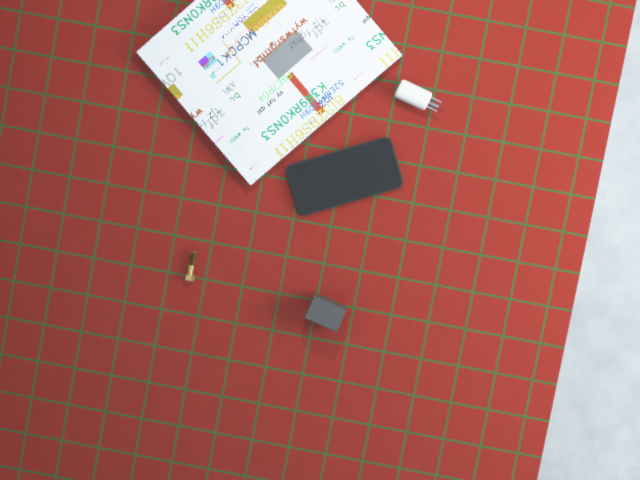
sensor-to-charger located at (415, 95) distance - 1.51 meters
straight-line distance the phone located at (344, 176) to the charger located at (415, 95) - 0.14 meters
the box located at (266, 70) distance from lens - 1.52 meters
the spot at pixel (357, 76) distance from the block located at (325, 312) - 0.31 meters
farther from lens, the spot at pixel (433, 19) or the spot at pixel (572, 427) - The spot at pixel (572, 427)
